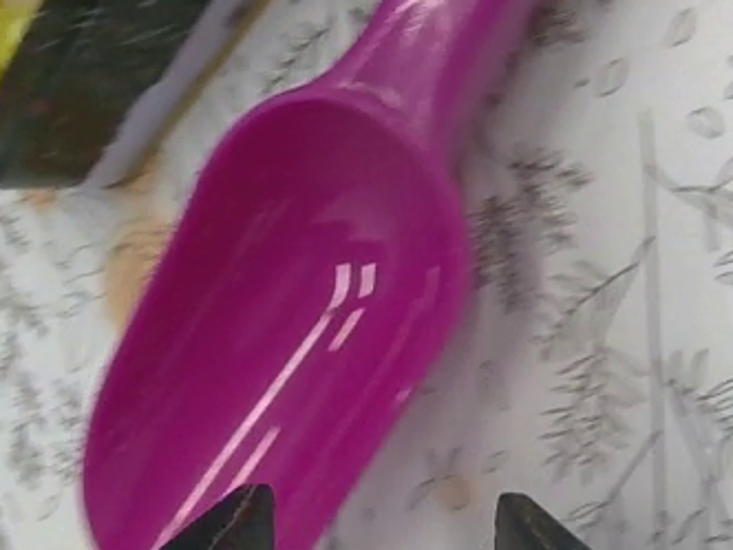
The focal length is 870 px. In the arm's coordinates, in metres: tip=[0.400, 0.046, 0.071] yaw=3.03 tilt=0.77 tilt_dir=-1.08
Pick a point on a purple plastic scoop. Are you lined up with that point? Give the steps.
Purple plastic scoop: at (307, 290)
Spot straight below the gripper: (508, 424)
Error right in the picture ≈ -0.039 m
Error up in the picture ≈ 0.031 m
Picture right, in the arm's axes = (cos(yaw), sin(yaw)) = (cos(3.03), sin(3.03)) = (-0.994, 0.111)
Picture up, in the arm's axes = (-sin(yaw), cos(yaw)) = (-0.111, -0.994)
Move = error right × picture right + error up × picture up = -0.039 × (-0.994, 0.111) + 0.031 × (-0.111, -0.994) = (0.035, -0.035) m
New position = tip + move = (0.400, 0.046) + (0.035, -0.035) = (0.435, 0.011) m
Distance to move = √(0.035² + (-0.035)²) = 0.049 m
Lined up (within 0.02 m)? 0.049 ≥ 0.02, so no
